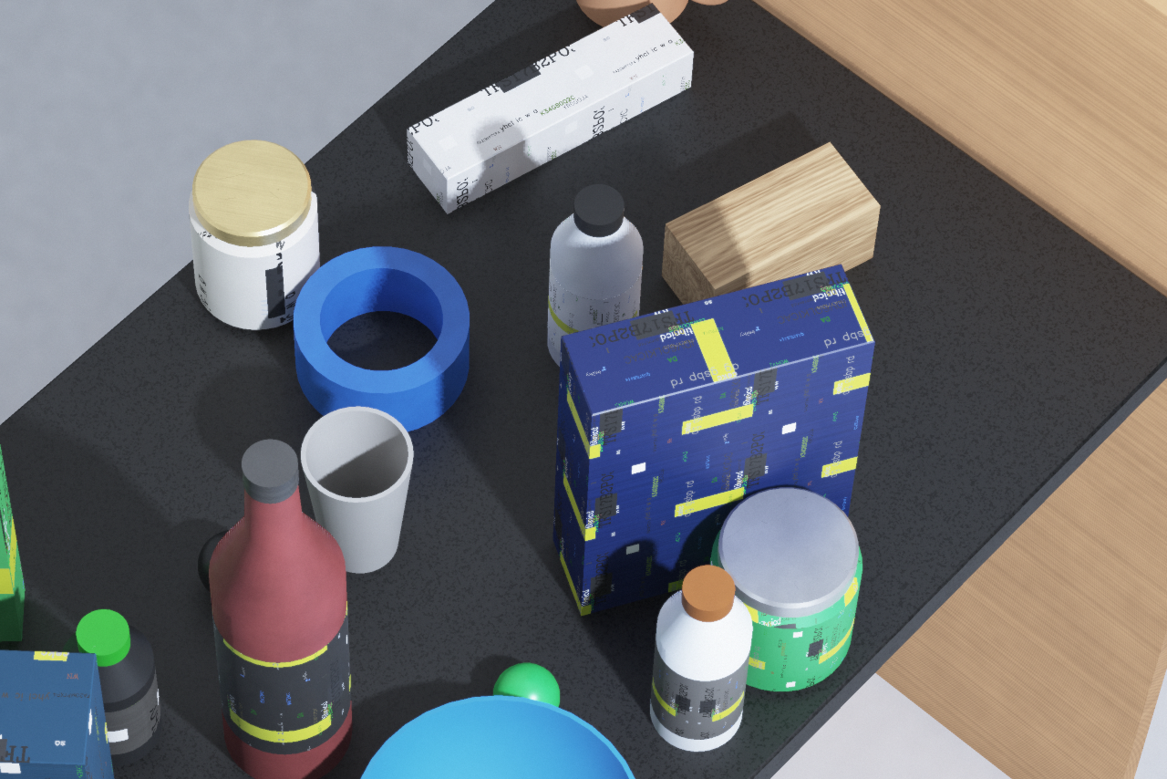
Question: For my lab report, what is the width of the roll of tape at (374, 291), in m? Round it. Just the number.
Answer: 0.1

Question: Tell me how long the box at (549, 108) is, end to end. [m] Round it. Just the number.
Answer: 0.2

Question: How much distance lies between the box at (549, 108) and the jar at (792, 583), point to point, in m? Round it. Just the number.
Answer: 0.4

